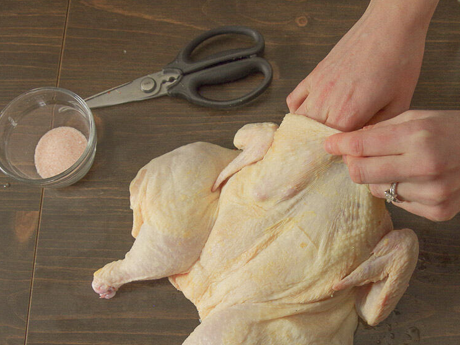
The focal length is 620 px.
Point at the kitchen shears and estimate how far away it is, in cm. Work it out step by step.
Location: (197, 74)
Endpoints: (88, 103), (265, 59)
Span in pixels = sqrt((265 - 88)^2 + (103 - 59)^2) = 182 px
Real span: about 17.3 cm
Distance = focal length * real span / span in pixels = 620 * 17.3 / 182 = 58.9 cm
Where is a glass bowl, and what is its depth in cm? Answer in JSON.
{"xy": [31, 130], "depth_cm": 59.1}
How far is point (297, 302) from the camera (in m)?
0.48
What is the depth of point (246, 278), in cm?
48.1
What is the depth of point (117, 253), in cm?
56.2
